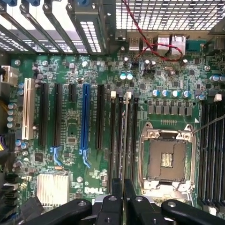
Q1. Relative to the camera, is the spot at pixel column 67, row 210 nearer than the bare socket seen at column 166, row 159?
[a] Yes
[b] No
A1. a

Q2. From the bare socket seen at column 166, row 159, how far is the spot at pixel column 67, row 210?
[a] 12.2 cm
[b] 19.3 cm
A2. b

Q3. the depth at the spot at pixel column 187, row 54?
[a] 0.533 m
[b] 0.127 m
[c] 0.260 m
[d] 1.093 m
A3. c

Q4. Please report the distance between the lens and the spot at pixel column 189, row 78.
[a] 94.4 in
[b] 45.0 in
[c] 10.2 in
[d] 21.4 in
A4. c

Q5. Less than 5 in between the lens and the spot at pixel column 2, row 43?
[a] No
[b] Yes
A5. a

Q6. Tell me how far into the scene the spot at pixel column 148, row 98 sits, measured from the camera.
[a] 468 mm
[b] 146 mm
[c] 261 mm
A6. c

